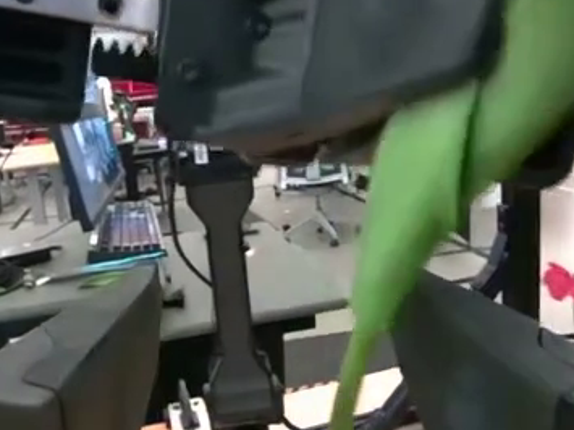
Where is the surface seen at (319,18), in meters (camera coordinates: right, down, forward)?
(0.005, -0.034, 0.089)

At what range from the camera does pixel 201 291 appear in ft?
3.380

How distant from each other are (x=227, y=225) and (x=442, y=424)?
460 mm

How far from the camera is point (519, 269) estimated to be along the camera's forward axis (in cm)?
66.6

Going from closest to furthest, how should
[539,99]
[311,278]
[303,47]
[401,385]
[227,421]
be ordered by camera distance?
1. [539,99]
2. [303,47]
3. [227,421]
4. [401,385]
5. [311,278]

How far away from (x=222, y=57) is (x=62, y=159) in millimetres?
763

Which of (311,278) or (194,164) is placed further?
(311,278)

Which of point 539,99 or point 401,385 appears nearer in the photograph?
point 539,99

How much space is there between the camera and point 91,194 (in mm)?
878

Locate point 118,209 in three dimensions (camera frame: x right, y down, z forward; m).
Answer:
(-0.440, -0.015, 1.324)

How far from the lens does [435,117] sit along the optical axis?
8.0 centimetres

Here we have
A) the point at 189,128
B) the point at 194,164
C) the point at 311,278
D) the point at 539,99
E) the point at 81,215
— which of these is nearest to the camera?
the point at 539,99

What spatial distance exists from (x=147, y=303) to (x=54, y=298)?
85.8 cm

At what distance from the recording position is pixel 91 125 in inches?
40.08

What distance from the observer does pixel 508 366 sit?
0.071m

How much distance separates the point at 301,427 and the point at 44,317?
44.7 cm

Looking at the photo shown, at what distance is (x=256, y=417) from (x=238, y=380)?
5.0cm

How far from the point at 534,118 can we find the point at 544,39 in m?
0.011

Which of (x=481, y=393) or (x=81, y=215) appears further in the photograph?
(x=81, y=215)

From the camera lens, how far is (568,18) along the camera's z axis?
6.6cm

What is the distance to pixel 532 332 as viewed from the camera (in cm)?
7.8

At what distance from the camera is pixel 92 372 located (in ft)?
0.215

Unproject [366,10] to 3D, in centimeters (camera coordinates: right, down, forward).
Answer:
(1.2, -3.1, 8.1)
